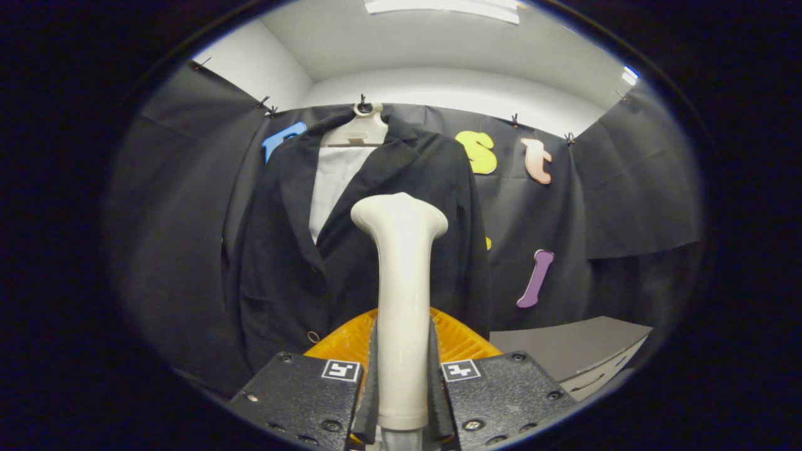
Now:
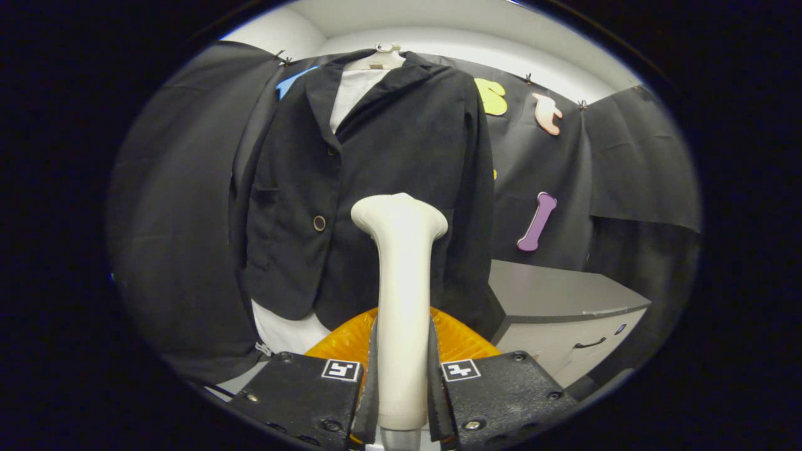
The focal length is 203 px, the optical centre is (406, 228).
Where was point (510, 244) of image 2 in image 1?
[509, 307]
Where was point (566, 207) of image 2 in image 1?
[563, 256]
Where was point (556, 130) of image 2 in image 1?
[547, 178]
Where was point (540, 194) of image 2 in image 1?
[537, 252]
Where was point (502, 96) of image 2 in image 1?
[491, 149]
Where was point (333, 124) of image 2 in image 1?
[313, 229]
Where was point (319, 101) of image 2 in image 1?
[293, 199]
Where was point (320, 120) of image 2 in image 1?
[296, 227]
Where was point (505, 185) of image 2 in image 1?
[500, 252]
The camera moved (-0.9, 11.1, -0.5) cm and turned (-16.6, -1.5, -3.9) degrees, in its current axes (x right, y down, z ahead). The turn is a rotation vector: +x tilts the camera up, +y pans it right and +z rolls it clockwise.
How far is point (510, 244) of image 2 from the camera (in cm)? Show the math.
Match in image 1: (509, 307)
Lens distortion: too large to triangulate
Estimated depth: about 76.5 cm
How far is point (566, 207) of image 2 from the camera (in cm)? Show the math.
Match in image 1: (563, 256)
Lens distortion: too large to triangulate
Estimated depth: about 70.6 cm
